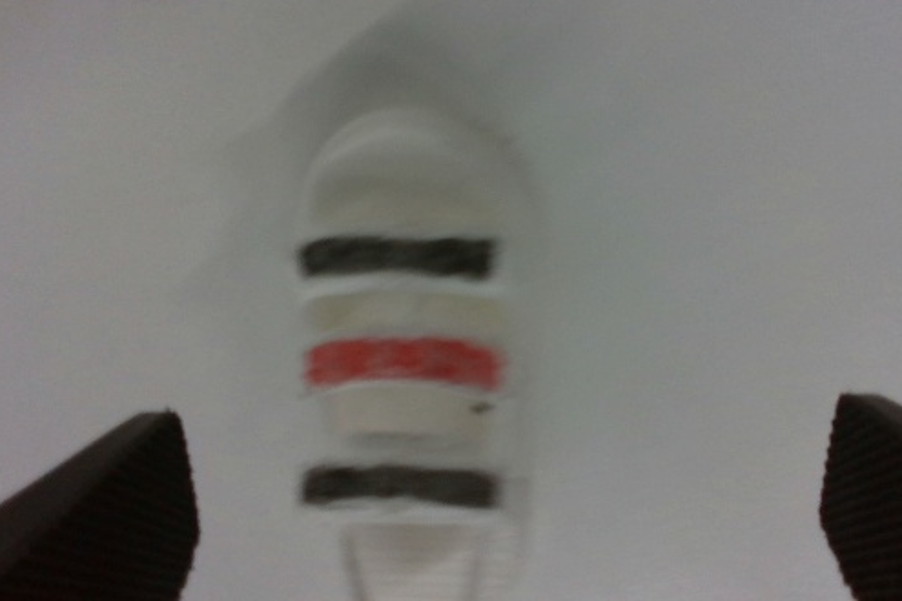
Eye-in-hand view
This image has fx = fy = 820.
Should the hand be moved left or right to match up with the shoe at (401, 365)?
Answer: Left
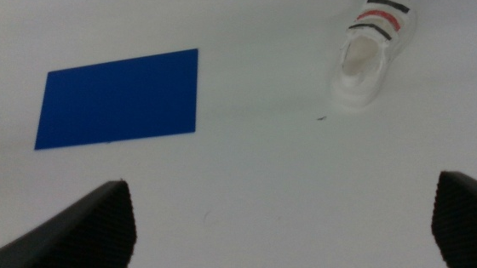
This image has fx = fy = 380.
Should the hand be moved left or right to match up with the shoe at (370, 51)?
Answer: Right
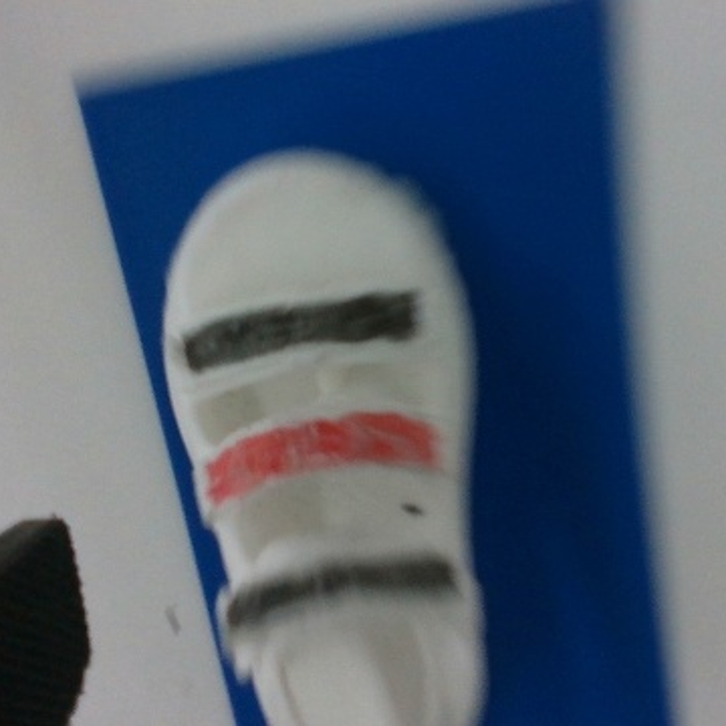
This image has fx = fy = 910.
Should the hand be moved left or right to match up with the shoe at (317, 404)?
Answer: Left
